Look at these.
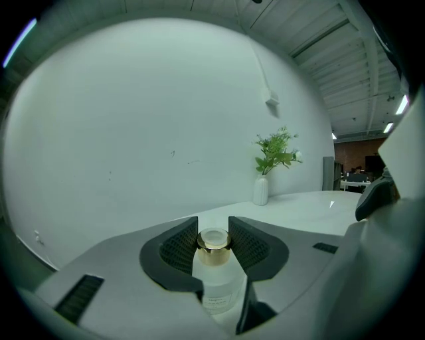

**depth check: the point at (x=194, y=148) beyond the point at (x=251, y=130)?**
No

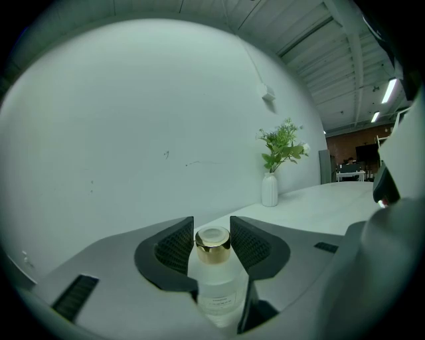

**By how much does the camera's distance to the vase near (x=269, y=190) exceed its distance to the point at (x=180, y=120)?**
About 4.5 centimeters

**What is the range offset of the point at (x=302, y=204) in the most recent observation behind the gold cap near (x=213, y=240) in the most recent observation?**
About 21.5 centimeters

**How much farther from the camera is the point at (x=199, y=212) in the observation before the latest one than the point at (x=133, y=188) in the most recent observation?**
12.8 centimeters

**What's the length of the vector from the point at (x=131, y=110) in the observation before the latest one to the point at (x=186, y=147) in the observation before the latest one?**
About 27.1 centimeters

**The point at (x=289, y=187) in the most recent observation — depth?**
About 53.0 centimeters

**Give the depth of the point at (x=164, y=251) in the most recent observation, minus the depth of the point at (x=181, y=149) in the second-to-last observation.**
-30.6 centimeters

